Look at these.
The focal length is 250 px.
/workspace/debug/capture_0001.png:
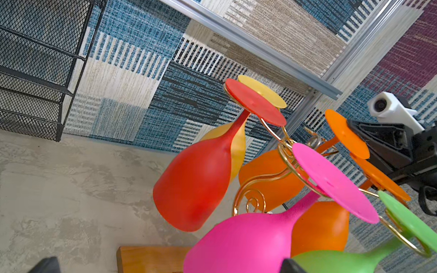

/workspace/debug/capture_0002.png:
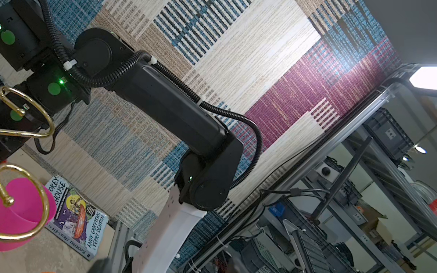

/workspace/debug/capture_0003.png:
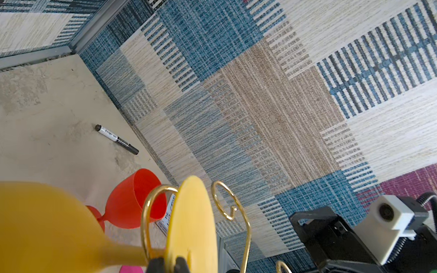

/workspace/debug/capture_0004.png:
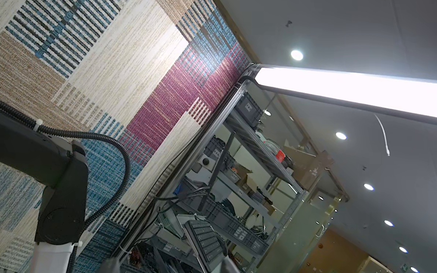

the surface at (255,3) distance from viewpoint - 2431 millimetres
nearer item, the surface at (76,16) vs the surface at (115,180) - The surface at (76,16)
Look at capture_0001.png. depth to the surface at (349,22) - 837 millimetres
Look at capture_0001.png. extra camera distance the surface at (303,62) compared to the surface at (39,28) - 435 millimetres
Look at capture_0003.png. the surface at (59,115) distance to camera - 492 millimetres
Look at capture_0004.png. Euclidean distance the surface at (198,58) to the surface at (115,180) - 434 millimetres
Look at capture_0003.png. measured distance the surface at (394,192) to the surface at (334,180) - 147 millimetres
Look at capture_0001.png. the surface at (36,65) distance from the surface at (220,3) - 431 millimetres
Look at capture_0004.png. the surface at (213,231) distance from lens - 1022 millimetres
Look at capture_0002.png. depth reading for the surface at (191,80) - 704 millimetres
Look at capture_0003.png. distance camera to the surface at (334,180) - 780 millimetres
